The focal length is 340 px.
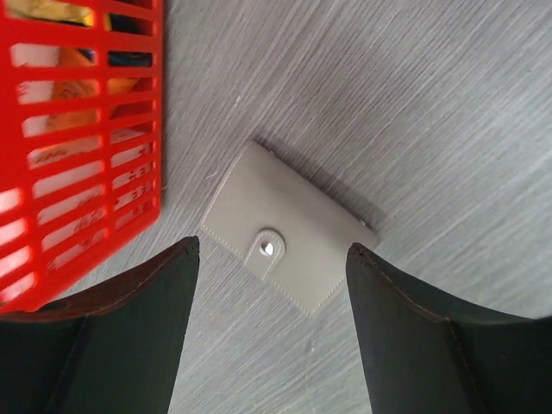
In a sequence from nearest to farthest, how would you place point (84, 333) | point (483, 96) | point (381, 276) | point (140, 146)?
point (84, 333)
point (381, 276)
point (483, 96)
point (140, 146)

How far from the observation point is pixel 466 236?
19.6 centimetres

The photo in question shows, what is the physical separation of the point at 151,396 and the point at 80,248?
130 millimetres

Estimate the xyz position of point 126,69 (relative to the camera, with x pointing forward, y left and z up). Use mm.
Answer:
(190, 86, 78)

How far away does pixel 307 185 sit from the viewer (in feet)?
0.691

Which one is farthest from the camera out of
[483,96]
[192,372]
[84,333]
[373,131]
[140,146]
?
[192,372]

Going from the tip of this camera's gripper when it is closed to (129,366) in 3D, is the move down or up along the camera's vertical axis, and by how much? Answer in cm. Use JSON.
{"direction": "down", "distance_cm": 2.0}

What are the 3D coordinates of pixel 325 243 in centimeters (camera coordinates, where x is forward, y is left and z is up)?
(21.0, -3.0, -2.3)

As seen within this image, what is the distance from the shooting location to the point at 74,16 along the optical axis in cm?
16.2

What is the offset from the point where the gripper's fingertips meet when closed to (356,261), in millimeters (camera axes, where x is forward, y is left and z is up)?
(-22, -33, -3)

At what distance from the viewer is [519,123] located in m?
0.170

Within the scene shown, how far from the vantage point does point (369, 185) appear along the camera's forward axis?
0.685ft

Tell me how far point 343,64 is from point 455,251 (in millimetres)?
129

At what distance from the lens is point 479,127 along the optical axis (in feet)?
0.580

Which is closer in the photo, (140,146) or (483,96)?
(483,96)

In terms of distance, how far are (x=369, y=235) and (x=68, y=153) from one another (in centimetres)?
17.1

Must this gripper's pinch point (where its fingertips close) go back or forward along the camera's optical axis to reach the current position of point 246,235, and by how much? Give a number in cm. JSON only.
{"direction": "forward", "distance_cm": 8.0}

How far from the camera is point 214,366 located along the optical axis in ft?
1.035

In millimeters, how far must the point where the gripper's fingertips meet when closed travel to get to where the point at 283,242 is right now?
69

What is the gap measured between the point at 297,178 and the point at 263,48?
83mm

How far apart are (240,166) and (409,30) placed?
123mm

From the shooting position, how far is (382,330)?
96 mm

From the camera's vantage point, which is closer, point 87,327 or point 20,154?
point 87,327

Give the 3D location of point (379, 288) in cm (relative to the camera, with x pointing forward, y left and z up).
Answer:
(9.9, -3.0, -2.4)

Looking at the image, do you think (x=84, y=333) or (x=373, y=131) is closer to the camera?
(x=84, y=333)

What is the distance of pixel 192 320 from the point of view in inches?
12.10

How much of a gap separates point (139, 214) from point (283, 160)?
110mm
